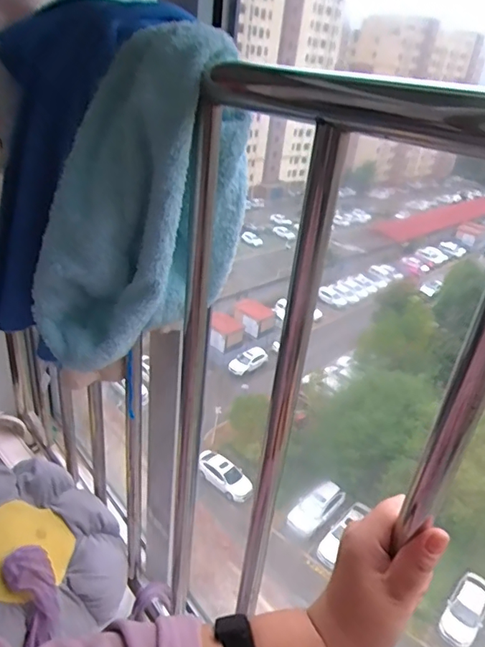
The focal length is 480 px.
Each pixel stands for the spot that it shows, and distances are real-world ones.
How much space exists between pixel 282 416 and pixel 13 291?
28.9 cm

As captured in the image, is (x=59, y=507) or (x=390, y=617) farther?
(x=59, y=507)

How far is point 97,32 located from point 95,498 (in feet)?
2.279

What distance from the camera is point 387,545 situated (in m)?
0.323

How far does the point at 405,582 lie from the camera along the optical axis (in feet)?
1.001

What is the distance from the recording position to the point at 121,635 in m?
0.327

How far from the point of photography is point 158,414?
30.75 inches

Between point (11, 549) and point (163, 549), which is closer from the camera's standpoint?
point (11, 549)

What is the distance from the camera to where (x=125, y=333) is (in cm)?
41.4

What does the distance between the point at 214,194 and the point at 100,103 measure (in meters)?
0.115

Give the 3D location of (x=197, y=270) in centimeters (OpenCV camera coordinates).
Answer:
(-4.1, -4.9, 44.2)

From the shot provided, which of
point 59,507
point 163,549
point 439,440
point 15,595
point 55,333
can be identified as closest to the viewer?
point 439,440

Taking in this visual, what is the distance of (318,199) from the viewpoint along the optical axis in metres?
0.311

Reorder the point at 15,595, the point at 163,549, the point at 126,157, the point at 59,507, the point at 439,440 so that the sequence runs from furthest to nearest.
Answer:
the point at 163,549 → the point at 59,507 → the point at 15,595 → the point at 126,157 → the point at 439,440

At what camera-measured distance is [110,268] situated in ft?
1.297

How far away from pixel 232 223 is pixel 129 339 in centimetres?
15.1

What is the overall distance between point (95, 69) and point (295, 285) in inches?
9.64

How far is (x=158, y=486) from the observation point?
84.7cm

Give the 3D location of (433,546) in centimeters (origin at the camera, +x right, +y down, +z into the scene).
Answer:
(12.0, 14.1, 30.2)

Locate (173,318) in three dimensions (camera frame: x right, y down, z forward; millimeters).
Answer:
(-74, -6, 510)

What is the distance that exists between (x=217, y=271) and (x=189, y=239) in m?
0.068

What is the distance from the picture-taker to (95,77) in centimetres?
38.9
